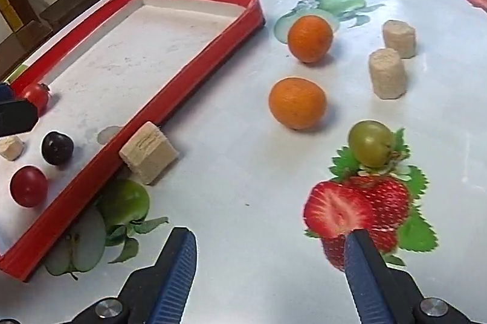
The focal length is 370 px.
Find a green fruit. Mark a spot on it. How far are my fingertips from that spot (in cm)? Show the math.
Where the fingertips would meet: at (270, 243), depth ~ 12.9 cm
Green fruit: at (370, 138), depth ~ 20.0 cm
Forward = object depth - fingertip depth = 20.0 - 12.9 = 7.1 cm
Right of the fingertips ~ 5.6 cm
Down from the fingertips ~ -3.8 cm
Distance = sqrt(forward**2 + right**2 + down**2) = sqrt(7.1**2 + 5.6**2 + (-3.8)**2) = 9.8 cm
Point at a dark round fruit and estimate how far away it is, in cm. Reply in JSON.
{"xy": [28, 184], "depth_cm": 23.4}
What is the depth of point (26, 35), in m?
1.652
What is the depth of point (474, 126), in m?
0.211
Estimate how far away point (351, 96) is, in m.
0.251
